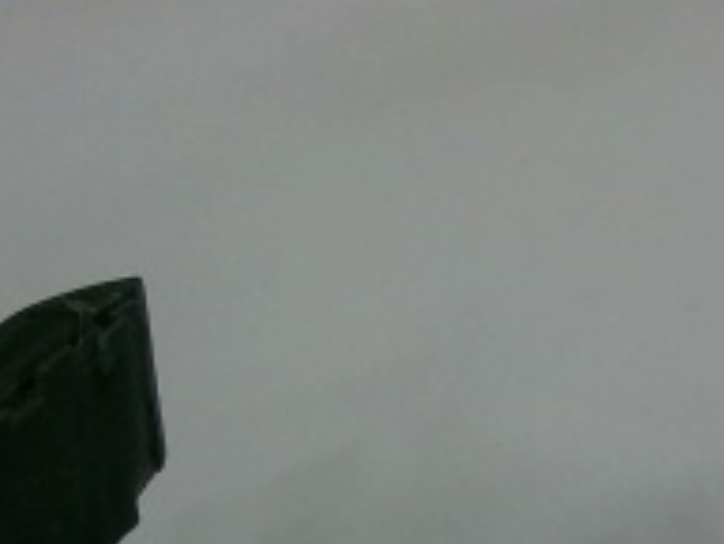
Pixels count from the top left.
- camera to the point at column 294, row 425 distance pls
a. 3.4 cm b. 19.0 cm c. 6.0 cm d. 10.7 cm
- b. 19.0 cm
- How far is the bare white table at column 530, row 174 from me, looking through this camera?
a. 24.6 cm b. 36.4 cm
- a. 24.6 cm
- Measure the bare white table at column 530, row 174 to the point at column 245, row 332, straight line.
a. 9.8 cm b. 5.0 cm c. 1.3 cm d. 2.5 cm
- a. 9.8 cm
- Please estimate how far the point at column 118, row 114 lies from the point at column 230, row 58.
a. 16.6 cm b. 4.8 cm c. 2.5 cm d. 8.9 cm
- b. 4.8 cm
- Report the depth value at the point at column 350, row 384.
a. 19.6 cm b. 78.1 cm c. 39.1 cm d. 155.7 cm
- a. 19.6 cm
